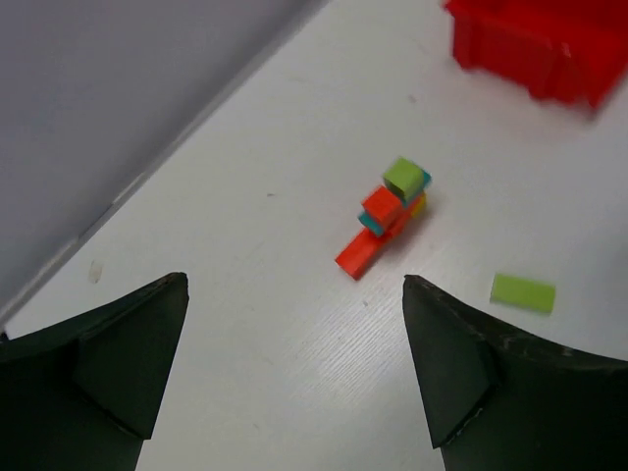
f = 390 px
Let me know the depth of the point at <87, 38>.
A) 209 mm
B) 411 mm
B) 411 mm
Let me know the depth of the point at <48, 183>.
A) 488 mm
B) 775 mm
A) 488 mm
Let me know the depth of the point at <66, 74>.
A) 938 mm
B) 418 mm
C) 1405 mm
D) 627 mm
B) 418 mm
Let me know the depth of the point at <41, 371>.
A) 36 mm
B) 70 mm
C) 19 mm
B) 70 mm
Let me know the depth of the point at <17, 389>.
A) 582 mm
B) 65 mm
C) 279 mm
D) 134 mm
B) 65 mm
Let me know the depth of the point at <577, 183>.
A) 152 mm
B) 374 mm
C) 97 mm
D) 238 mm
B) 374 mm
